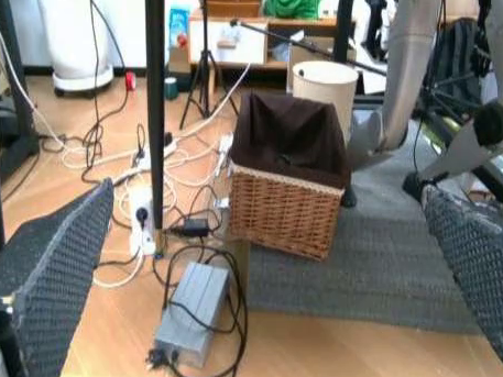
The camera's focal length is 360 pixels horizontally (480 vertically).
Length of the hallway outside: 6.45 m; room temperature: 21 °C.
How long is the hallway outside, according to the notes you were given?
The hallway outside is 6.45 m long.

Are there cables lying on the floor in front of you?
Yes, there are black and white cables lying on the floor.

I'm curious how long the wicker basket at x=287, y=186 is. Give it in centimeters. Round it. Answer in a sentence.
The longest side of the wicker basket at x=287, y=186 is approximately 29 cm.

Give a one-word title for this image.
Workspace

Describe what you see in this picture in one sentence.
A brown woven basket with a dark lining sits on a grey mat in a cluttered room, with many cables and a grey metal box on the wooden floor beside it and parts of robotic equipment around it.

